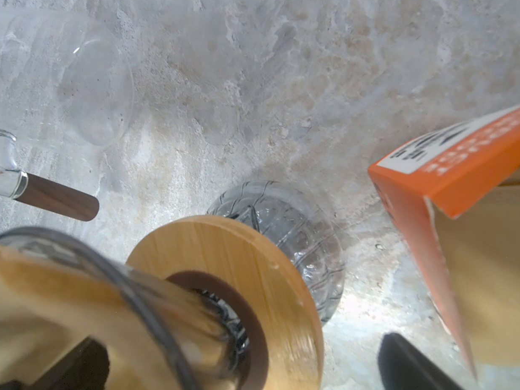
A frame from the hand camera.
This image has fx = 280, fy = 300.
- the dark wooden handle along-axis offset from the jaw tips: 13.1 cm.
- TCP advance needed to reach the orange box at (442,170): 1.5 cm.
- the orange box lateral position vs fingertips: Right 6.0 cm.
